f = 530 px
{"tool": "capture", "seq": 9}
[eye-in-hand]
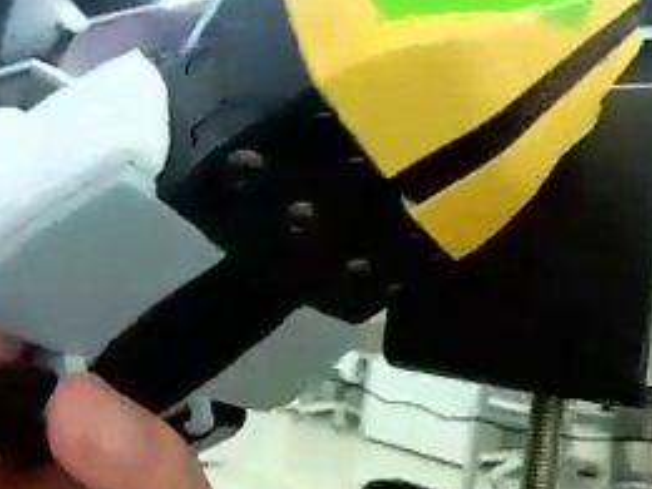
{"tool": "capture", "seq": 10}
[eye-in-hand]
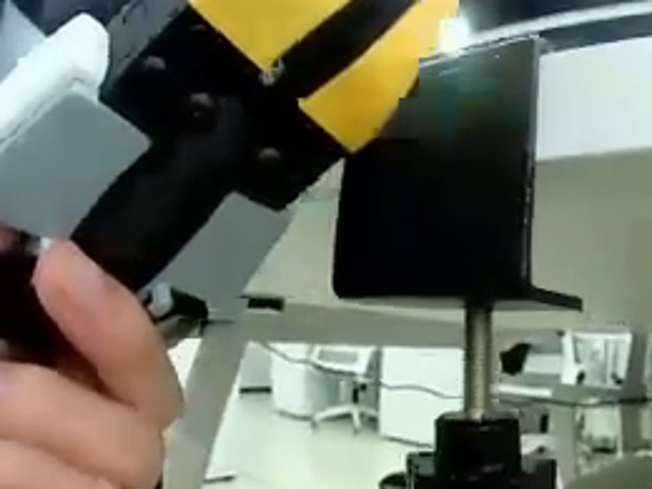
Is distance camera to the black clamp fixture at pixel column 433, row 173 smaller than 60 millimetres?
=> nope
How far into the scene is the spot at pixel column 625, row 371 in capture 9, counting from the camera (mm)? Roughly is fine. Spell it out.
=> seventy-one millimetres
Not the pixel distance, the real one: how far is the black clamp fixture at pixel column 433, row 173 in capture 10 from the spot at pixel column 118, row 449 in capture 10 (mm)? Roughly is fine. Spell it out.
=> ninety millimetres
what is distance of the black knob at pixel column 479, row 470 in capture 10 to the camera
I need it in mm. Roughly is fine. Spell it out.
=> one hundred three millimetres
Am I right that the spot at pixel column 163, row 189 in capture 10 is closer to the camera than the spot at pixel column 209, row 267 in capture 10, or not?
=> yep
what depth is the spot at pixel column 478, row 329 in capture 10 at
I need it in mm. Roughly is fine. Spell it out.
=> one hundred thirteen millimetres
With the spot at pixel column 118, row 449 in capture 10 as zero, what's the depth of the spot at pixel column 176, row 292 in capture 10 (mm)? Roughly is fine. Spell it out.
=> twenty-two millimetres
